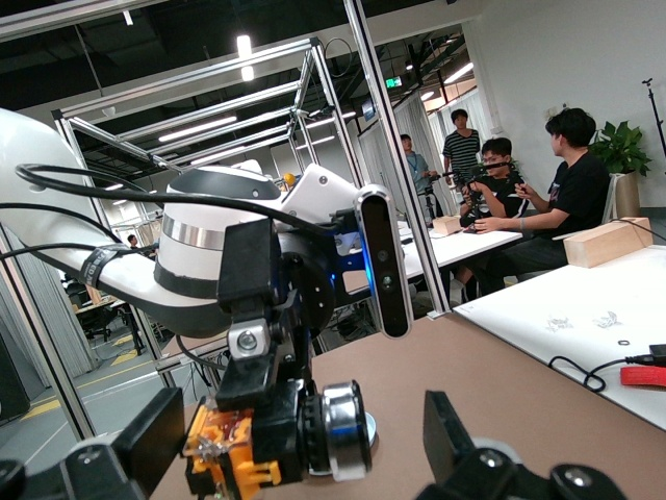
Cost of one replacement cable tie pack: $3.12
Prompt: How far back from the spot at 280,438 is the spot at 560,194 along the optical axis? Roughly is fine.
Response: 227 cm.

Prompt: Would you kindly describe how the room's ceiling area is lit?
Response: By bright white artificial lights.

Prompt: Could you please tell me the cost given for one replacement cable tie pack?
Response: It is $3.12.

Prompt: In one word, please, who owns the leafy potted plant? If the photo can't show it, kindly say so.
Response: Unknown

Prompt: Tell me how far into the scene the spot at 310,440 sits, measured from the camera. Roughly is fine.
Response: 17 cm.

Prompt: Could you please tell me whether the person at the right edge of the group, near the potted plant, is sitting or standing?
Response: The person near the potted plant is sitting.

